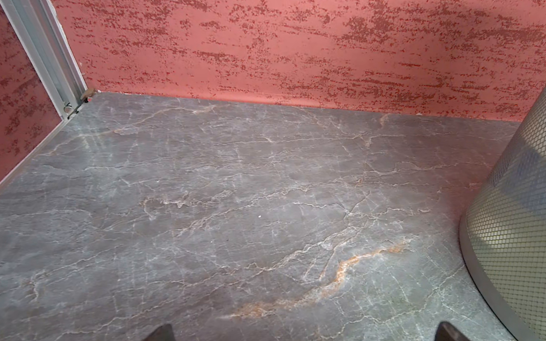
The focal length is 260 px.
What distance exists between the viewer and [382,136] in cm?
37.1

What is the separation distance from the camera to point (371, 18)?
1.217 ft

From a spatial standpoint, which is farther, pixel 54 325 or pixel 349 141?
pixel 349 141

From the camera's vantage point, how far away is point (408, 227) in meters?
0.251

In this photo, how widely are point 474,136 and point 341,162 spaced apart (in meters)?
0.240

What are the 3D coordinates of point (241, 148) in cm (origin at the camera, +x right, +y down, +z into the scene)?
(-3.7, -2.4, 33.5)

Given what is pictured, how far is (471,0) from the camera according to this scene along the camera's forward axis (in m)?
0.350

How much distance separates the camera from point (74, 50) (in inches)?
16.34

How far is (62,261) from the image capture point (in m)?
0.220

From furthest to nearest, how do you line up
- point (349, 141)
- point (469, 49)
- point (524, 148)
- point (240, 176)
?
point (469, 49) → point (349, 141) → point (240, 176) → point (524, 148)

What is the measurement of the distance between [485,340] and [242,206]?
228mm

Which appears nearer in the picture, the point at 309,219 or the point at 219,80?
the point at 309,219

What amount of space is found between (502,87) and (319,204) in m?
0.420

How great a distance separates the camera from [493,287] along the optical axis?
18.8cm

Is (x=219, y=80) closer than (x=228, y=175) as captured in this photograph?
No

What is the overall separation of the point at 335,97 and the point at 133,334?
0.399 meters

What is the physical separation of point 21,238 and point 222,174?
0.167 metres

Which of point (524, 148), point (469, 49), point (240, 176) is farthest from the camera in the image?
point (469, 49)

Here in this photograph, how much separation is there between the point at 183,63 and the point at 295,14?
177mm

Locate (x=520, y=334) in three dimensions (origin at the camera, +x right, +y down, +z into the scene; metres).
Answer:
(0.186, 0.116, 0.169)

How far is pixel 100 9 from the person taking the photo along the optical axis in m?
0.383

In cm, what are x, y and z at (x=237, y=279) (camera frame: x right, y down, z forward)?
(-2.8, 8.2, 20.9)

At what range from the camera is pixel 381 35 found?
383 millimetres
